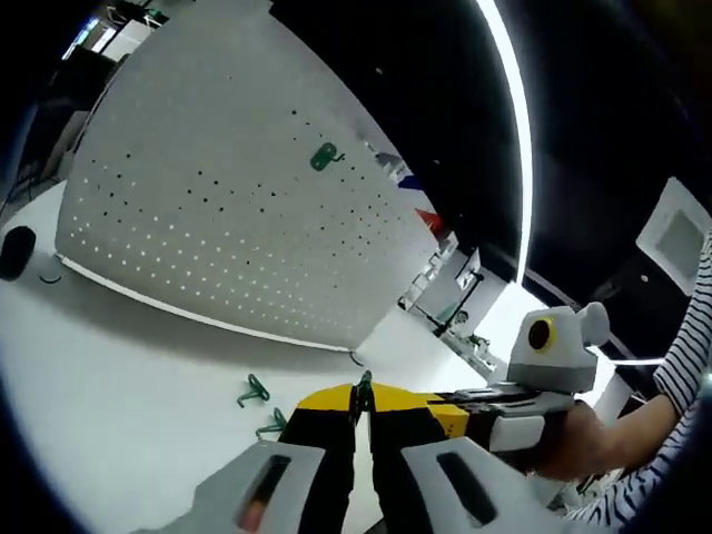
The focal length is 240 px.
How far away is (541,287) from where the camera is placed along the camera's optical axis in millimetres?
4236

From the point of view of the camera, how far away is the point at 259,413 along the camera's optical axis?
0.25 m

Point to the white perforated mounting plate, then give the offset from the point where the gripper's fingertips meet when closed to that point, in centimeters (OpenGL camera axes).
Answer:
[211, 211], offset (-18.4, 12.9, -12.7)

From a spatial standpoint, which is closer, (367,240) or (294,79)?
(294,79)

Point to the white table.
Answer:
(122, 378)

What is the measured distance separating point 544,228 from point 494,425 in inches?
150.61

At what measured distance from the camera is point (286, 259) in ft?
1.17

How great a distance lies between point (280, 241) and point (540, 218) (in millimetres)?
3623

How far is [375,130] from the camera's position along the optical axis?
112.02 inches

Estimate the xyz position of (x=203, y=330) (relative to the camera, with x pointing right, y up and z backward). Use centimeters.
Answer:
(-24.0, -8.8, -30.0)

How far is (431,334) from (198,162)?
194.0cm

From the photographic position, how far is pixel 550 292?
4.06 metres

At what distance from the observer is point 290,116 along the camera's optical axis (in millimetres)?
242

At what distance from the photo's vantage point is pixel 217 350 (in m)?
0.29

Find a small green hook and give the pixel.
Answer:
(363, 393)

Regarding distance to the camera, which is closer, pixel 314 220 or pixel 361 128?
pixel 314 220

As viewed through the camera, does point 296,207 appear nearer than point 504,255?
Yes

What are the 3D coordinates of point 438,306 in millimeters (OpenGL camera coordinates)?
(1813, -737, -5070)

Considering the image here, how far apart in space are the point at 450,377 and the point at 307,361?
33.36 inches

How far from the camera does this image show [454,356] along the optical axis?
1645mm
